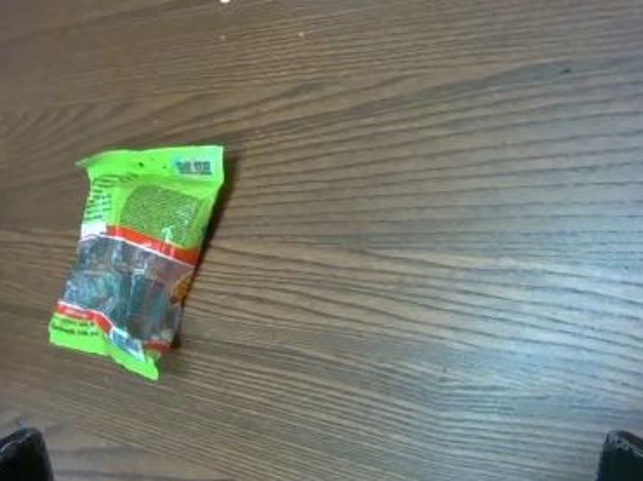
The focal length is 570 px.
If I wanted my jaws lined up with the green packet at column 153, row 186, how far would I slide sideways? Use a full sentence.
In the left-right direction, the green packet is displaced from the claw by 128 mm to the left.
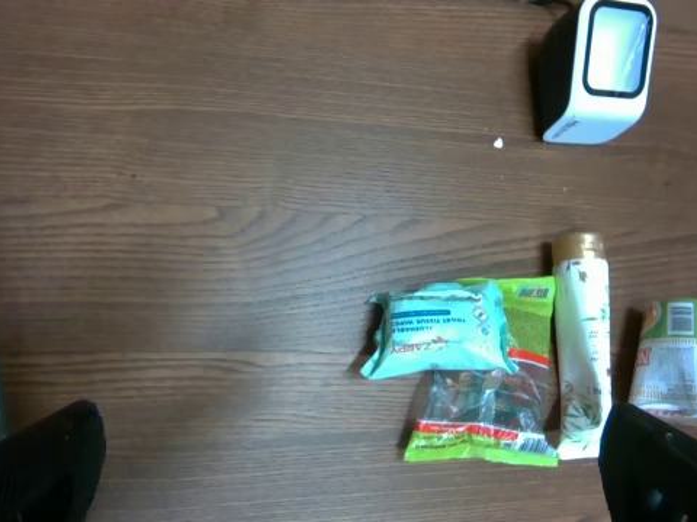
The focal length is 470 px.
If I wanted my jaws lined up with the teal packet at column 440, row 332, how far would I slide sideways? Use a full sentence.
In the left-right direction, the teal packet at column 440, row 332 is displaced from the claw by 78 mm to the right.
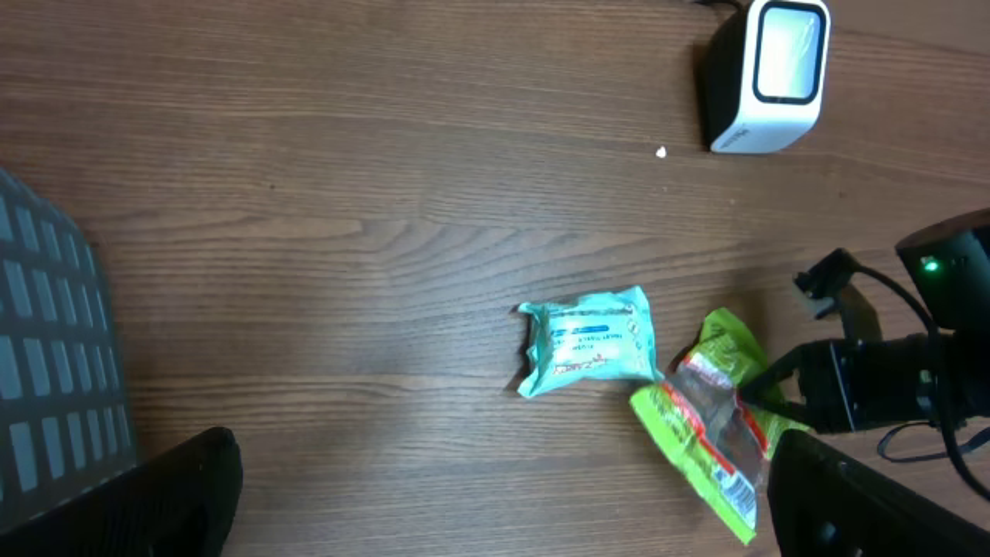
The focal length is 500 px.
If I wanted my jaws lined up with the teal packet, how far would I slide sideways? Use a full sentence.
In the left-right direction, the teal packet is displaced from the claw by 74 mm to the right.
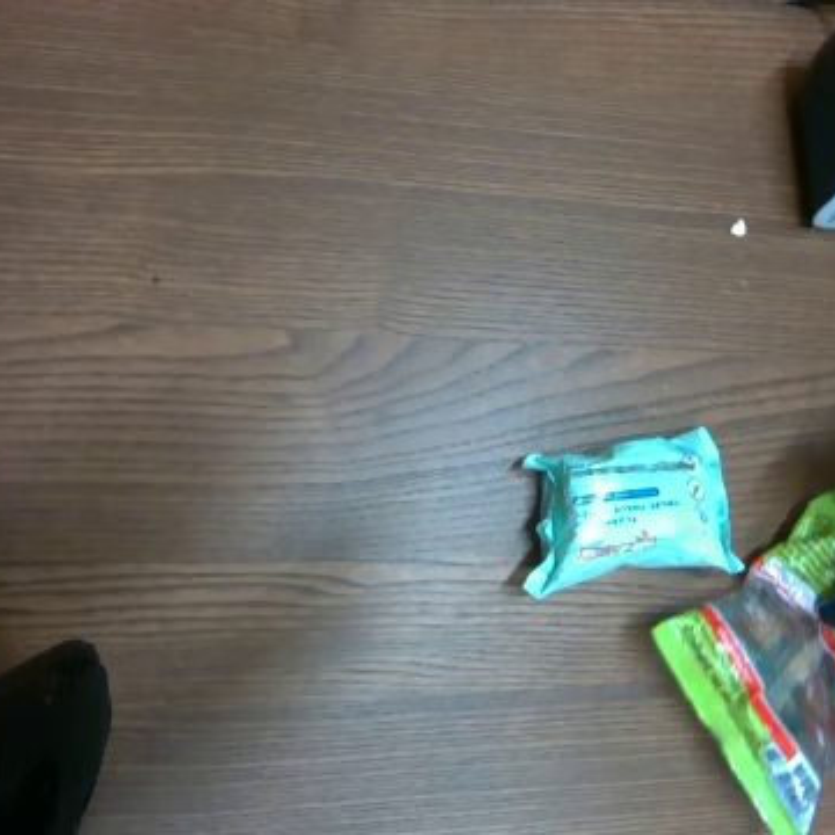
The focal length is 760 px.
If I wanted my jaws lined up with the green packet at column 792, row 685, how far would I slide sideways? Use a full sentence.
In the left-right direction, the green packet at column 792, row 685 is displaced from the claw by 166 mm to the right.
